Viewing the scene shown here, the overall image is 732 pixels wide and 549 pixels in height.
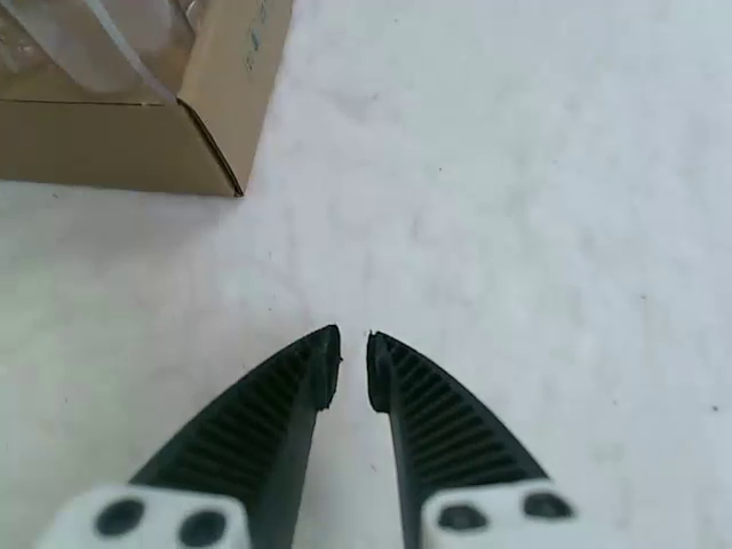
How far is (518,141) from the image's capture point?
0.210 m

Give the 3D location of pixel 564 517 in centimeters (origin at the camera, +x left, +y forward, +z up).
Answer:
(-2.7, 7.5, -3.5)

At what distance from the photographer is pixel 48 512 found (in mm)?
163

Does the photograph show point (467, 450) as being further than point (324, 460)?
No

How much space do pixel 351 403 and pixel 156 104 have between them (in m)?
0.112

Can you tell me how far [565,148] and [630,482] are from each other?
12.5cm

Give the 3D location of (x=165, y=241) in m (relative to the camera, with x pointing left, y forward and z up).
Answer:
(0.081, 0.198, 0.013)

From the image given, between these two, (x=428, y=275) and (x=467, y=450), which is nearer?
(x=467, y=450)

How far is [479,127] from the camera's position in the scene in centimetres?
21.3

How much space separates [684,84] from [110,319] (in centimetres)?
24.6

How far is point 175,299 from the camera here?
7.43 inches

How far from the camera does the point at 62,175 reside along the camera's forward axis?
20.2cm

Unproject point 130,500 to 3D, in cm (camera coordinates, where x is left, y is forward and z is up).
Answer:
(3.6, 7.5, -3.3)

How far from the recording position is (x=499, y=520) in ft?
0.240

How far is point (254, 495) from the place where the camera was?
0.082 meters

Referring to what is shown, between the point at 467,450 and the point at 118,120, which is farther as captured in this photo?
the point at 118,120

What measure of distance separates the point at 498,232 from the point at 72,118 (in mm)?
150

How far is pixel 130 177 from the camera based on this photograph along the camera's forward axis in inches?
7.83

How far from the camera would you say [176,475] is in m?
0.083

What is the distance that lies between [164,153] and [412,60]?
0.113 metres

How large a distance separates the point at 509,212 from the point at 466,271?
30mm
